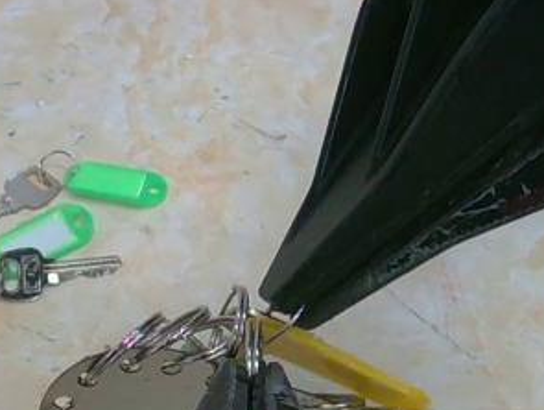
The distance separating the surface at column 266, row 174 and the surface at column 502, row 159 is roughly 8.9 inches.
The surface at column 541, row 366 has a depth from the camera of 11.5 inches.
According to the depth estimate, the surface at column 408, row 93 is 5.8 inches from the camera.
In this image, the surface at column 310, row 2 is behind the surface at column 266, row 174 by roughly 3.7 inches.
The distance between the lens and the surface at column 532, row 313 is 12.1 inches.
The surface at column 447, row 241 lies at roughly 5.5 inches from the camera.
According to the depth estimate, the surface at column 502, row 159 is 5.1 inches from the camera.
